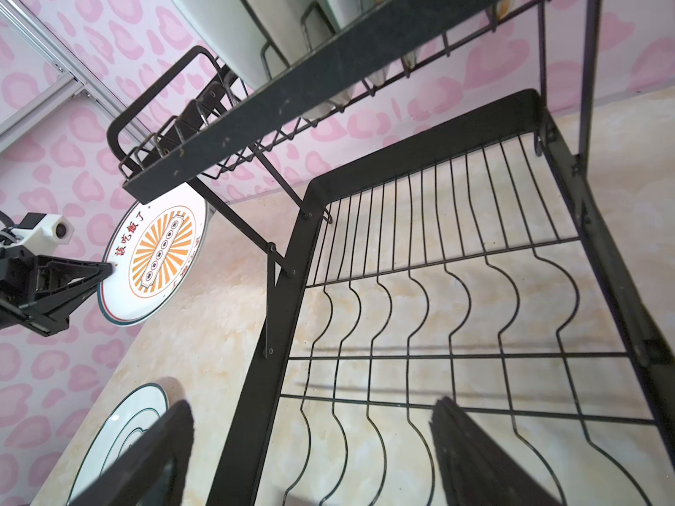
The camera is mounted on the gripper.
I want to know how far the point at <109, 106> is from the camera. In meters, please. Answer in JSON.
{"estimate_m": 0.602}
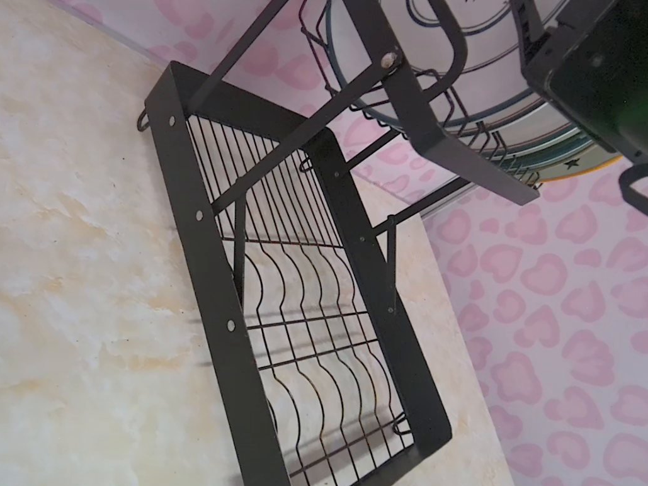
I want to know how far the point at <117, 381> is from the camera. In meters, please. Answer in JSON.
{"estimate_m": 0.291}
